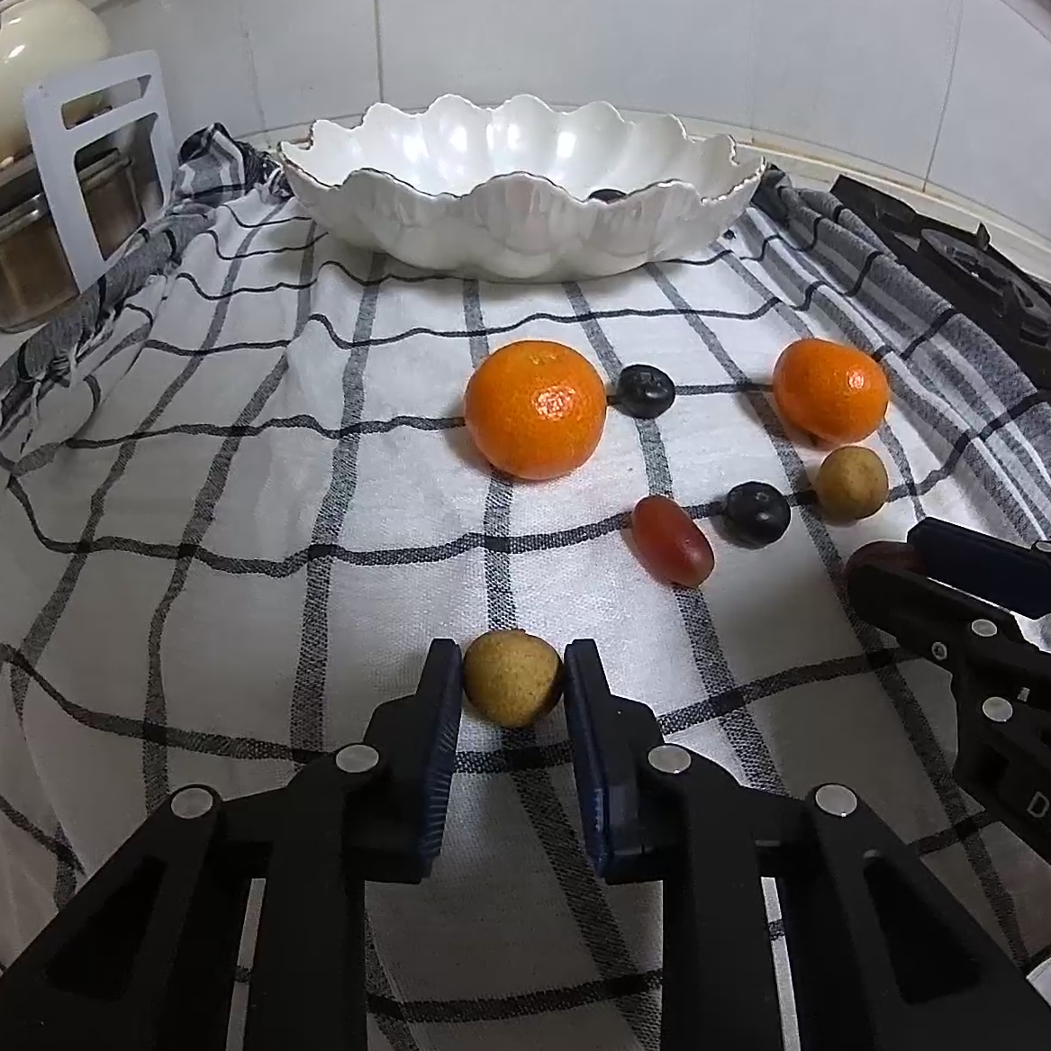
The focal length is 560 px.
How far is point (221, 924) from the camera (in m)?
0.05
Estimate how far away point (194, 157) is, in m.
0.33
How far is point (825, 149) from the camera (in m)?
0.41
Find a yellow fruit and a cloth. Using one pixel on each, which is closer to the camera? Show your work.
Yellow fruit: pixel (510, 667), depth ≈ 11.1 cm
Cloth: pixel (204, 530), depth ≈ 16.1 cm
Compare the depths: 11.1 < 16.1
Answer: yellow fruit
